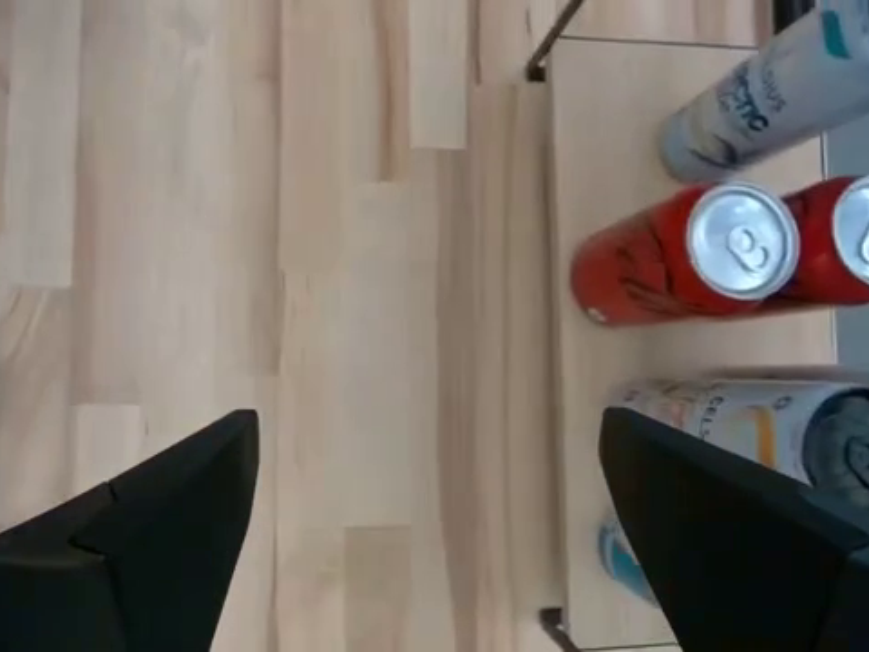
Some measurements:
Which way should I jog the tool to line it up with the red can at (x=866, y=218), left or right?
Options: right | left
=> right
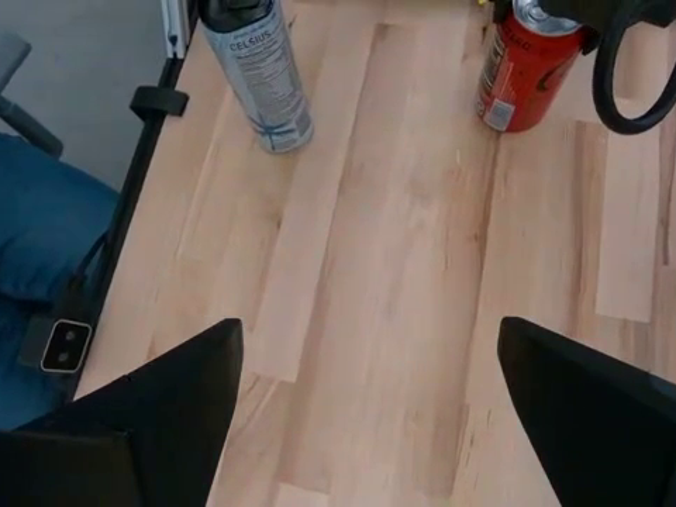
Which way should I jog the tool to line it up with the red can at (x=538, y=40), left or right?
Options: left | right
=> right
